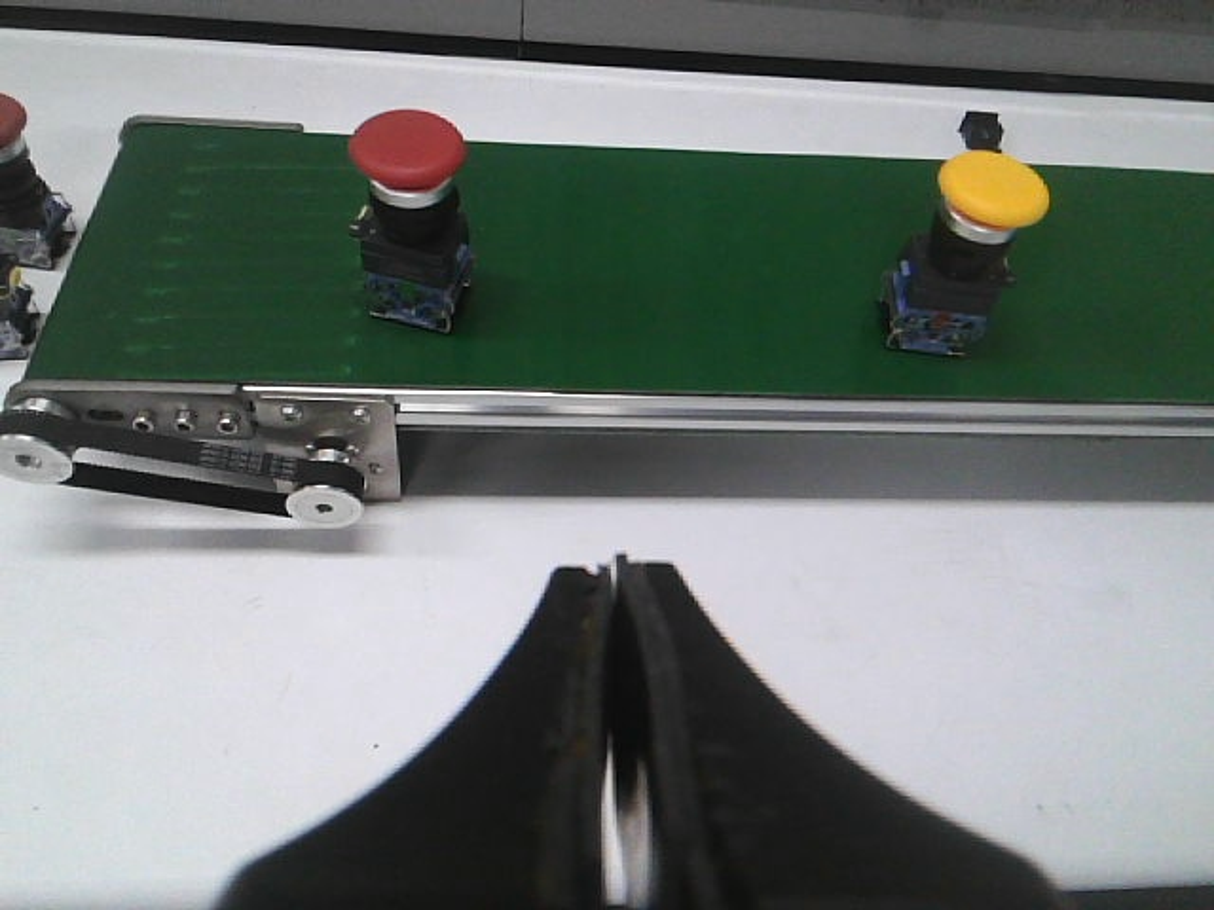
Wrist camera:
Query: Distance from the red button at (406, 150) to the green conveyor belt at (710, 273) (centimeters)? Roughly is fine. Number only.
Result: 14
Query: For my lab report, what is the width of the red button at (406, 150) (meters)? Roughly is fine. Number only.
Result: 0.04
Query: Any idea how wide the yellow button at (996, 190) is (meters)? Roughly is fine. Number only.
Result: 0.04
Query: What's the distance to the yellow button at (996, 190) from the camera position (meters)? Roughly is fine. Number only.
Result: 0.33
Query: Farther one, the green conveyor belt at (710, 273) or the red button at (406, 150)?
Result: green conveyor belt
